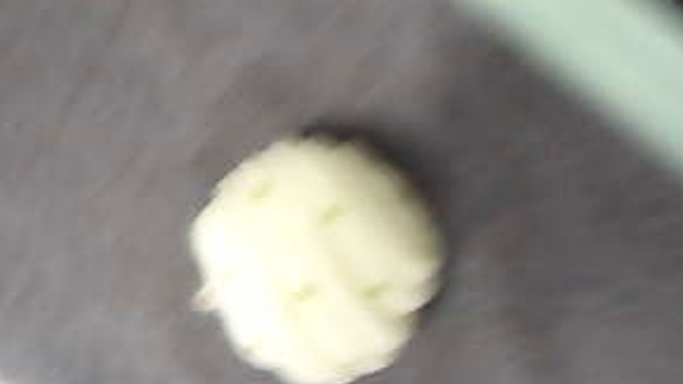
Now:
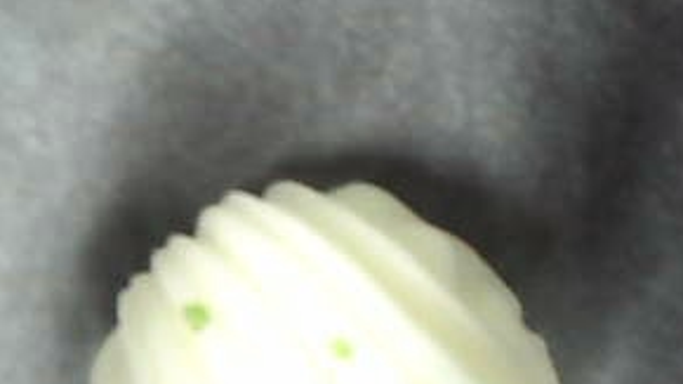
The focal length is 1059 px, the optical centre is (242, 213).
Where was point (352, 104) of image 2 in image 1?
[354, 100]
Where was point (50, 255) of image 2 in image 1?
[176, 162]
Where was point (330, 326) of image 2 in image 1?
[329, 205]
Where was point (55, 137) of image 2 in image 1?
[190, 99]
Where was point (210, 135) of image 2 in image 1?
[274, 109]
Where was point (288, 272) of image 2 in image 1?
[311, 177]
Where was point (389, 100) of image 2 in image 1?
[373, 101]
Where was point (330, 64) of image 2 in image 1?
[343, 81]
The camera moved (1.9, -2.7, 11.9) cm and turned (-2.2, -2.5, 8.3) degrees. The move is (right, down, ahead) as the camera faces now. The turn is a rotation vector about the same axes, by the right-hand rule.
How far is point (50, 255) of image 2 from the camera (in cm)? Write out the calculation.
In image 1: (176, 162)
Lens distortion: small
Without the rotation = (176, 162) rotated by (2.2, 2.5, -8.3) degrees = (212, 128)
Disparity in x = 212 - 50 = 162 px
Pixels from centre = 212 - 242 = -30 px
Depth = (focal length * move right - pixels from centre * move ahead) / disparity = (1059 * 1.9 - (-30) * 11.9) / 162 = (2012.1 - (-357)) / 162 = 2369.1 / 162 = 14.6 cm
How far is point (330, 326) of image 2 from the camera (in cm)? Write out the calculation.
In image 1: (329, 205)
Lens distortion: small
Without the rotation = (329, 205) rotated by (2.2, 2.5, -8.3) degrees = (371, 148)
Disparity in y = 148 - 326 = -178 px
Pixels from centre = 148 - 213 = -65 px
Depth = (focal length * move down - pixels from centre * move ahead) / disparity = (1059 * (-2.7) - (-65) * 11.9) / (-178) = (-2859.3 - (-773.5)) / (-178) = -2085.8 / (-178) = 11.7 cm
